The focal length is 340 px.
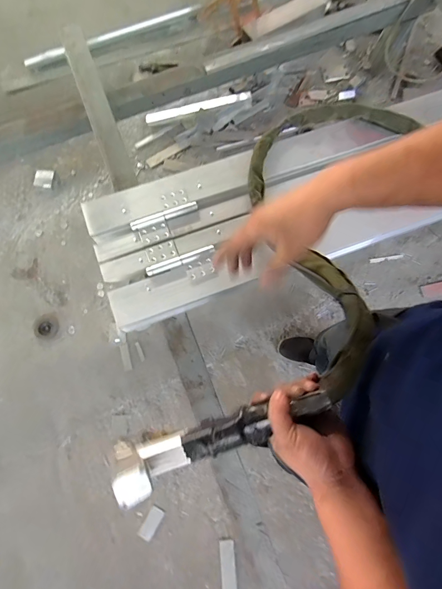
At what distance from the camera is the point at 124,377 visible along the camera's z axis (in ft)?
4.441

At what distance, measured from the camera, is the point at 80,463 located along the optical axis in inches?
50.42

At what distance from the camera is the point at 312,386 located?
1.323 ft

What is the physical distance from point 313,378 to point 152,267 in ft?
1.990

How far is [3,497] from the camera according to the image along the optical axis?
1.240 m

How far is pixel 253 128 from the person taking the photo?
1.685m

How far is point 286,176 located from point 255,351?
706 mm

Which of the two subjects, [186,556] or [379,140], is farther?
[186,556]

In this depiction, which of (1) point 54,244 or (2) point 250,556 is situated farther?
(1) point 54,244

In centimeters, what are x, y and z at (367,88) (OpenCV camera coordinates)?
(77.1, -108.9, 180.9)

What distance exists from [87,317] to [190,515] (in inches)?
33.68

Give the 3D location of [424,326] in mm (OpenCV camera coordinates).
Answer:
(246, 39, 415)

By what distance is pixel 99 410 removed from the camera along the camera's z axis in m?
1.331

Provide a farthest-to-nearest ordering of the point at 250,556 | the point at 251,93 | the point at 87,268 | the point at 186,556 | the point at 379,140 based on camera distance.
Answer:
the point at 251,93, the point at 87,268, the point at 186,556, the point at 379,140, the point at 250,556

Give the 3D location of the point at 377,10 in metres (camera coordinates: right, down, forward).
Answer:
(0.658, -1.195, 1.444)

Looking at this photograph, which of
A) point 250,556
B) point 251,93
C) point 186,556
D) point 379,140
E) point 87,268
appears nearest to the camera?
point 250,556

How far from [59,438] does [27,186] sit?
113.2 cm

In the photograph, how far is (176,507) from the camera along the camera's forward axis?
124.0cm

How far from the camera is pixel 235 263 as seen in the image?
445 millimetres

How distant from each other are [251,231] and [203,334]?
1.039 m

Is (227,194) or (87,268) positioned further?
(87,268)

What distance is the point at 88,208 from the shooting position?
0.950m

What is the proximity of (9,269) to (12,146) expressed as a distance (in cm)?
51.0
